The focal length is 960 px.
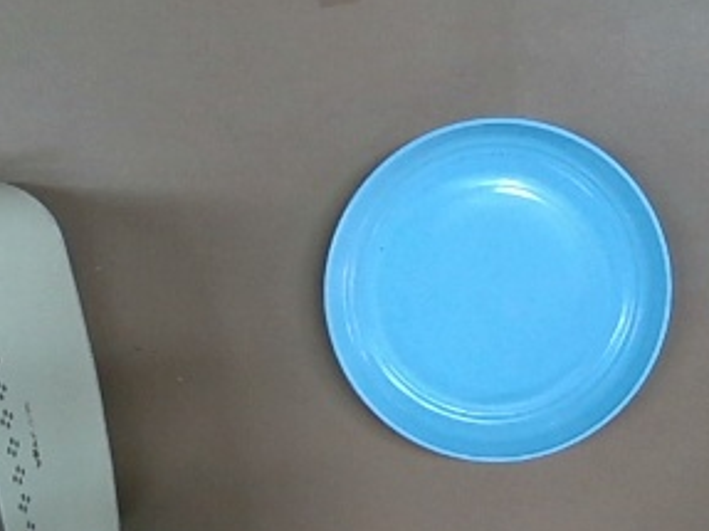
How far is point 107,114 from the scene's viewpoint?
0.562 meters

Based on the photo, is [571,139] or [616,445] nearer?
[571,139]

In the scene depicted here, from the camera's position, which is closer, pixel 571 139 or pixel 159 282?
pixel 571 139

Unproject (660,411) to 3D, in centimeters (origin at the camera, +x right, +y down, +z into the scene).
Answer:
(18.7, 8.9, 57.1)

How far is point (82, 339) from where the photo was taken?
545 mm

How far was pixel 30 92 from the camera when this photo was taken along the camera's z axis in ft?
1.843

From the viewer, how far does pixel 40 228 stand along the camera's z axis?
525mm

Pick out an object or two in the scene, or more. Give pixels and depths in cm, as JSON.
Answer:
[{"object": "blue plate", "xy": [497, 287], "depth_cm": 55.8}]

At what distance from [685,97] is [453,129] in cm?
14.0

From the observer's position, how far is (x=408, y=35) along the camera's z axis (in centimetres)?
55.2

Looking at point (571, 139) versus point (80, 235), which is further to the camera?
point (80, 235)

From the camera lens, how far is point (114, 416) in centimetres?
58.0

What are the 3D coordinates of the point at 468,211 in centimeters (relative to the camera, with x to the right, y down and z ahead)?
(6.6, -3.1, 55.3)

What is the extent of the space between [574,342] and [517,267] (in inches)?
2.19

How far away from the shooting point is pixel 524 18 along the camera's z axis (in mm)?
549

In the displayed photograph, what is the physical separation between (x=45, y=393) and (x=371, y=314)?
0.185 m

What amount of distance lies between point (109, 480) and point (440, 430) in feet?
0.634

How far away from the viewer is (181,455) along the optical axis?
58.2cm
